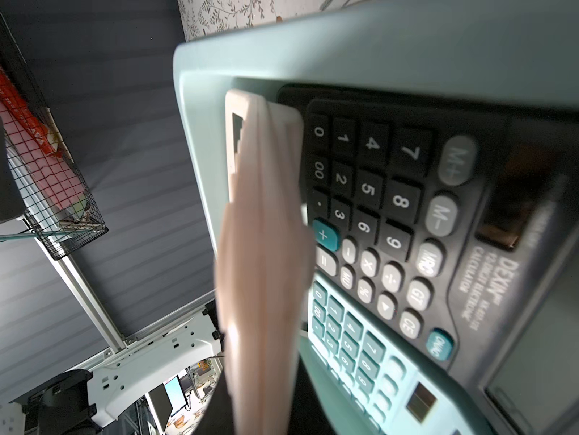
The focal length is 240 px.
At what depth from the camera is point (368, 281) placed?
6.12 inches

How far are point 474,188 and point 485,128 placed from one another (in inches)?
0.76

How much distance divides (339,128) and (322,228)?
0.215ft

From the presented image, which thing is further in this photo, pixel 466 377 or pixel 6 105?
pixel 6 105

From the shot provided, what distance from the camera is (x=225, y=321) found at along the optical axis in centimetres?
6.1

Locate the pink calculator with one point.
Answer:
(261, 263)

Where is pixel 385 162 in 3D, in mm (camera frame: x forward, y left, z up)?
(115, -43, 23)

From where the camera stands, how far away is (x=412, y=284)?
0.129 metres

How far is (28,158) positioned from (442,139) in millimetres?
471

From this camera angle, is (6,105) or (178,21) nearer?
(6,105)

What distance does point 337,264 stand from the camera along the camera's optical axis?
173mm

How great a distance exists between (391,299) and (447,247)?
0.160 feet

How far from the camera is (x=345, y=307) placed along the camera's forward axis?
0.185 metres

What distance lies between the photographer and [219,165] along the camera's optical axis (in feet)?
0.548

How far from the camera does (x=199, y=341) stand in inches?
16.58

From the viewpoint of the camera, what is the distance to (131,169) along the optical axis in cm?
52.4

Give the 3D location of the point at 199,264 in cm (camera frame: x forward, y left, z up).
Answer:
(75.4, 29.1, -13.8)

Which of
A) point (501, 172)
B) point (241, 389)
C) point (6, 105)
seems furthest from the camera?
point (6, 105)
